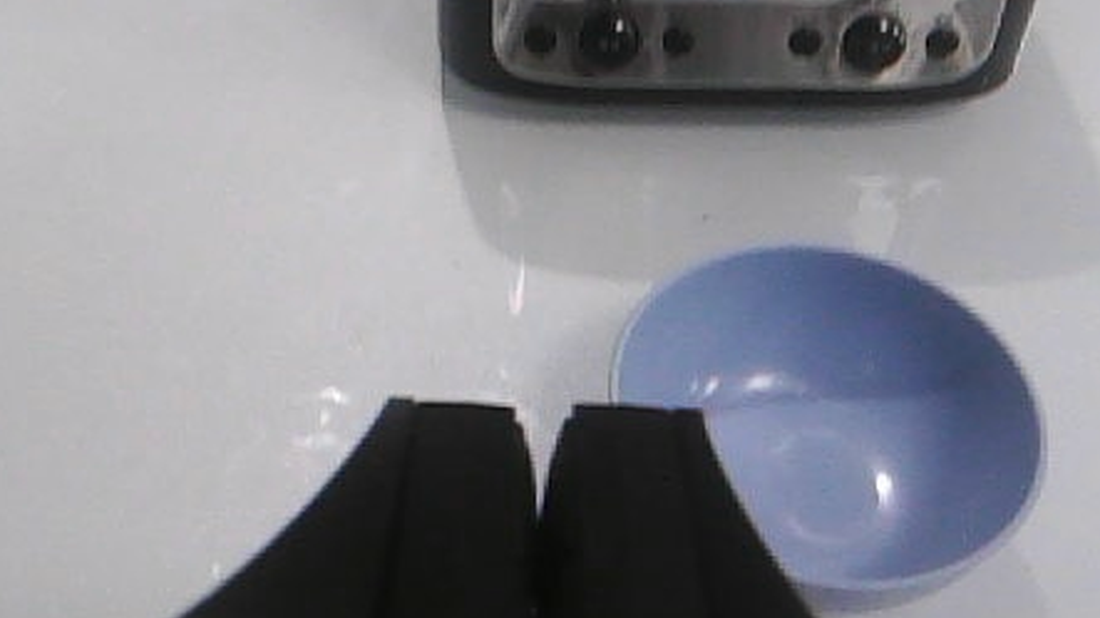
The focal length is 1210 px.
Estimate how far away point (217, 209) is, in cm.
52.7
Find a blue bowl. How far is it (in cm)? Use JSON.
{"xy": [872, 420], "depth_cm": 43.9}
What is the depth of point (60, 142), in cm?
55.8
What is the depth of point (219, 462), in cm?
43.7
